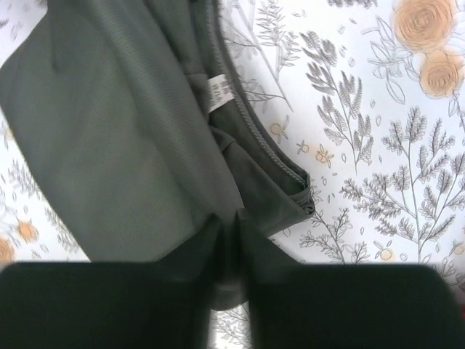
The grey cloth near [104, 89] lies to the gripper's left.
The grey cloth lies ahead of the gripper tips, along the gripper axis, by 7.9 centimeters.
